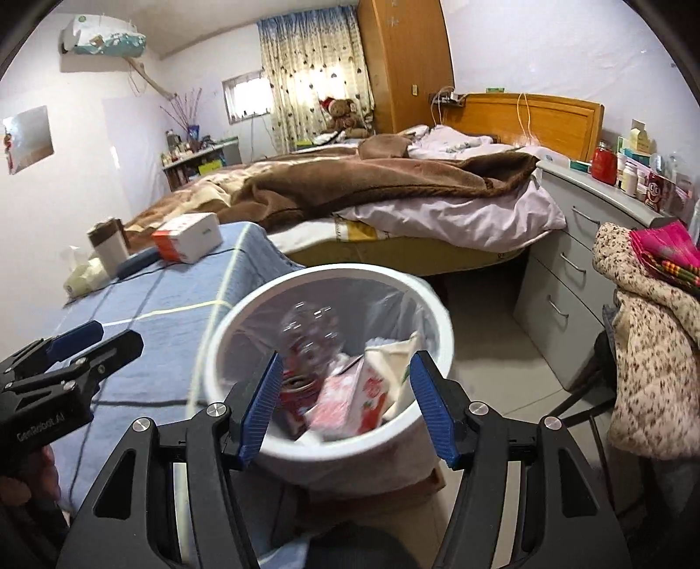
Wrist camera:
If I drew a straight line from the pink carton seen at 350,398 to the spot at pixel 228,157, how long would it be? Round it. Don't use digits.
two hundred sixty-five centimetres
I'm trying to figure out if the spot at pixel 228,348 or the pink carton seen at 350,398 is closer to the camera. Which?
the pink carton seen at 350,398
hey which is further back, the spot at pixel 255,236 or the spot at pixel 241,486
the spot at pixel 255,236
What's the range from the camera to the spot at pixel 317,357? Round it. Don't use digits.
twenty-three centimetres
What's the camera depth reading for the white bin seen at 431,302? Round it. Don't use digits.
twenty-six centimetres
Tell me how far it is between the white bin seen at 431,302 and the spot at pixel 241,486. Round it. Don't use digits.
twenty-six centimetres
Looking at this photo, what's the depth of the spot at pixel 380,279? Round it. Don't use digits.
thirty-two centimetres
